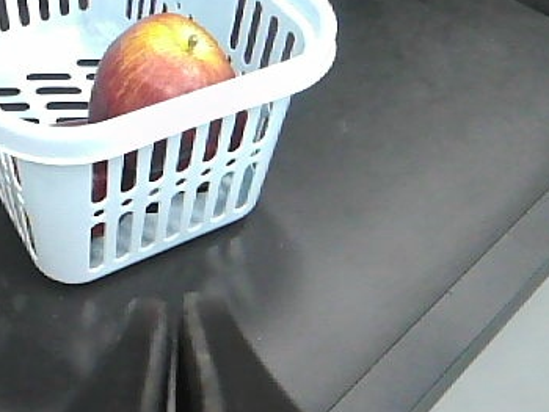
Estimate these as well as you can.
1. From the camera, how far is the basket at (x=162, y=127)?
35.6 cm
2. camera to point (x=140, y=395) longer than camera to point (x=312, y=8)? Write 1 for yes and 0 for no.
0
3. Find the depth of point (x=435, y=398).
40.8 cm
